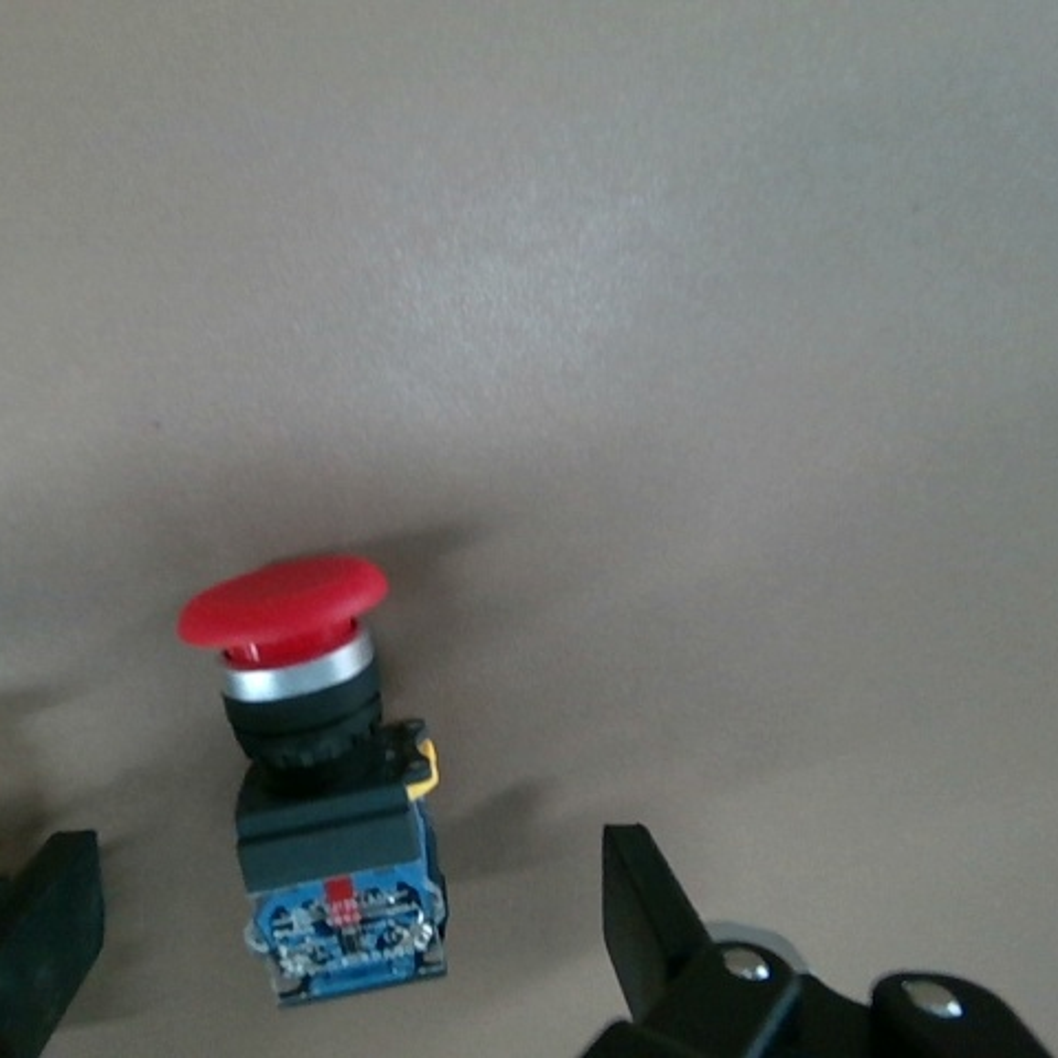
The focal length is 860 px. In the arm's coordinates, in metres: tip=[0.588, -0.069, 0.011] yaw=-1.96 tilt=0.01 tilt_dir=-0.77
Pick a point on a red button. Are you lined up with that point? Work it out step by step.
Red button: at (305, 748)
Where the gripper would land: (352, 842)
Gap right in the picture ≈ -0.008 m
Gap up in the picture ≈ 0.022 m
Picture right, in the arm's axes = (cos(yaw), sin(yaw)) = (cos(-1.96), sin(-1.96)) = (-0.379, -0.925)
Picture up, in the arm's axes = (-sin(yaw), cos(yaw)) = (0.925, -0.379)
Move = gap right × picture right + gap up × picture up = -0.008 × (-0.379, -0.925) + 0.022 × (0.925, -0.379) = (0.023, -0.001) m
New position = tip + move = (0.588, -0.069) + (0.023, -0.001) = (0.611, -0.070) m
Distance to move = √(0.023² + (-0.001)²) = 0.023 m
Lined up (within 0.02 m)? 0.023 ≥ 0.02, so no
